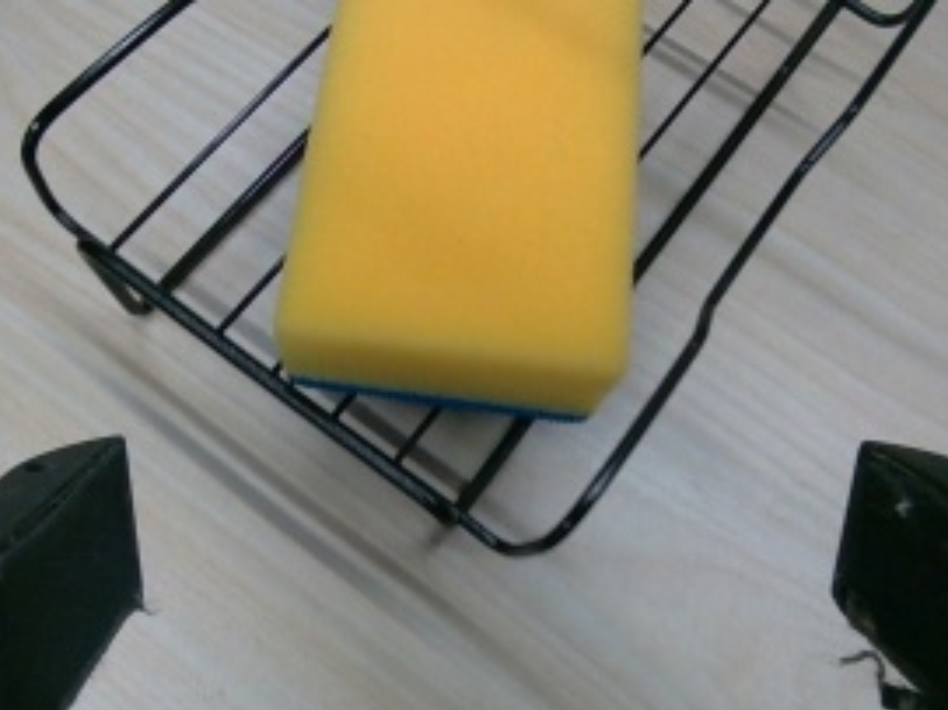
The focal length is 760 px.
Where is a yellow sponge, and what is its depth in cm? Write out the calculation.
Position in the image: (460, 253)
Endpoints: (301, 192), (630, 210)
Span in pixels = sqrt((630 - 301)^2 + (210 - 192)^2) = 329 px
Actual span: about 7.0 cm
Distance = focal length * actual span / span in pixels = 760 * 7.0 / 329 = 16.2 cm
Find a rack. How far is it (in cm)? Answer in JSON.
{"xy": [183, 253], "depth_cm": 22.3}
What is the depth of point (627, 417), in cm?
21.2
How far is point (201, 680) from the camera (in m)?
0.19
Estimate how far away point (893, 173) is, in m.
0.24
